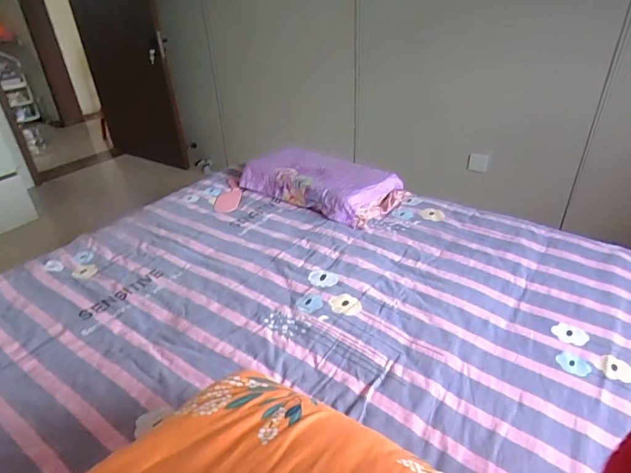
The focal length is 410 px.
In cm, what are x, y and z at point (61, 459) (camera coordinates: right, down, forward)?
(-48.0, 42.2, 78.0)

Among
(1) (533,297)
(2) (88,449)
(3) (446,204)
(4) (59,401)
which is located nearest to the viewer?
(2) (88,449)

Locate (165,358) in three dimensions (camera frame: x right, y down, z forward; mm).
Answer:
(-354, 288, 973)

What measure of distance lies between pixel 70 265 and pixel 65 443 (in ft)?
2.096

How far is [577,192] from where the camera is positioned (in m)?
1.902

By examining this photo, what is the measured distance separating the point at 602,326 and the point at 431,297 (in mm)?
393

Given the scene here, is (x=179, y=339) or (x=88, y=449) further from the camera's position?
(x=179, y=339)

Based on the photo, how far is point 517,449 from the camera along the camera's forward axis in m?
0.758

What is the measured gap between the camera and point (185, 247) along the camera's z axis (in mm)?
1357

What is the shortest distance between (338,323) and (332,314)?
0.117ft

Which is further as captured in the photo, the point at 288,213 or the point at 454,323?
the point at 288,213

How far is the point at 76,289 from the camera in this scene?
120.2 centimetres

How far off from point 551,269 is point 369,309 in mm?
533

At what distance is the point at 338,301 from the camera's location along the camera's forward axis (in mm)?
1107

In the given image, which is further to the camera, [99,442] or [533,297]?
[533,297]

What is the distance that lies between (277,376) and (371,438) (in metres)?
0.367

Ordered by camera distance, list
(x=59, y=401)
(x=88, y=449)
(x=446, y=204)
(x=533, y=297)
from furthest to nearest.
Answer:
(x=446, y=204), (x=533, y=297), (x=59, y=401), (x=88, y=449)

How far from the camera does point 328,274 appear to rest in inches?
47.36

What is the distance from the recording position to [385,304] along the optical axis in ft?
3.625

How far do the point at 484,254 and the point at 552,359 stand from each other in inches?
15.69

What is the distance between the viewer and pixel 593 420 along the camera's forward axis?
2.582ft

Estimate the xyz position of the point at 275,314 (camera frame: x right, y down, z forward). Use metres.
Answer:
(-0.106, 0.206, 1.087)

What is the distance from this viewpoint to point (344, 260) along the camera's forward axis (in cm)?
124.9
